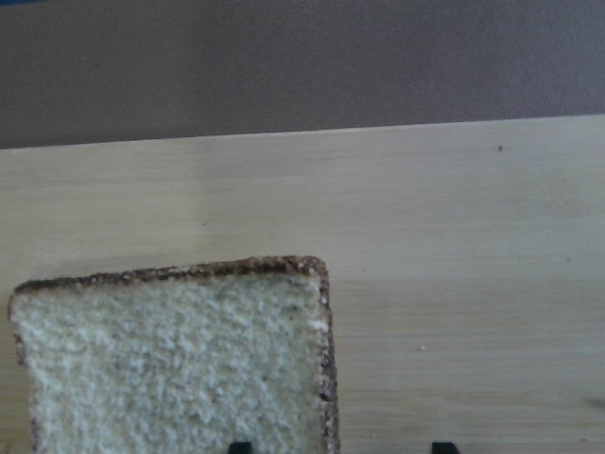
measured depth of the spot at (439, 62) (cm) ... 16.8
camera-to-spot at (124, 351) distance (cm) ... 15.1
the spot at (87, 323) compared to the spot at (242, 34), nearer ... spot at (87, 323)
the spot at (482, 43) z distance from camera (cm) ... 16.7
estimated 3D distance, the spot at (87, 323) to the spot at (559, 164) (cm) ... 17.4
the spot at (559, 164) camera distance (cm) ... 15.4
